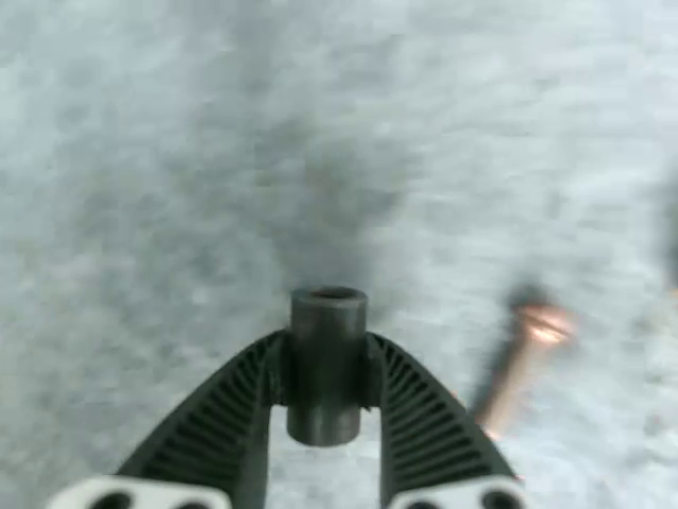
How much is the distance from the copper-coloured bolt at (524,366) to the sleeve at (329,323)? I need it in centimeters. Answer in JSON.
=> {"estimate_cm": 8.3}
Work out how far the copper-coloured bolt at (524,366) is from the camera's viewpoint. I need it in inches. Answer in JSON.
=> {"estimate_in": 6.4}
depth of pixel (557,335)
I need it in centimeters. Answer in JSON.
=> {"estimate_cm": 16.4}
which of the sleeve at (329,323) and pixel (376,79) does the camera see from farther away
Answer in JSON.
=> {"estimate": "pixel (376,79)"}
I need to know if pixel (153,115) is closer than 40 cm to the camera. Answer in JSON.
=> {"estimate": true}
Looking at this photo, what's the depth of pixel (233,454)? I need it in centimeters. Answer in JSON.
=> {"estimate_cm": 8.4}
